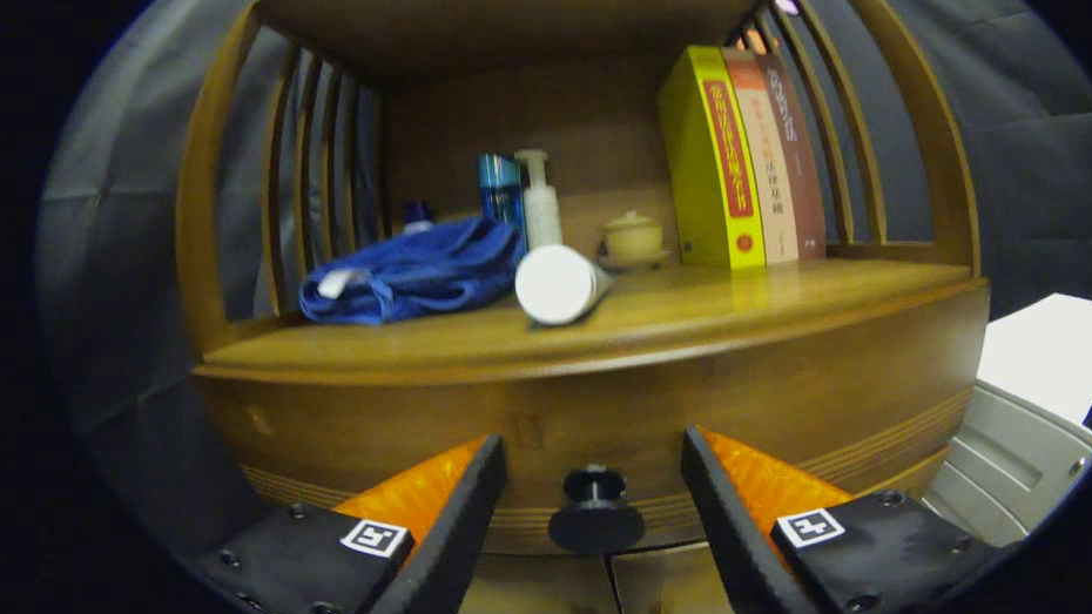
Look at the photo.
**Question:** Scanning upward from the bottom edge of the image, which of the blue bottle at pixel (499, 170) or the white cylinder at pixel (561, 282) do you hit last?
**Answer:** the blue bottle

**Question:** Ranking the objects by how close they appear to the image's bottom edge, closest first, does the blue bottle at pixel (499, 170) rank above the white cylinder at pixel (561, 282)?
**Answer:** no

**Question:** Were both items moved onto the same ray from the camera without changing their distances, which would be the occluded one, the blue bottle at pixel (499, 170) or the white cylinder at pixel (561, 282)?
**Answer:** the blue bottle

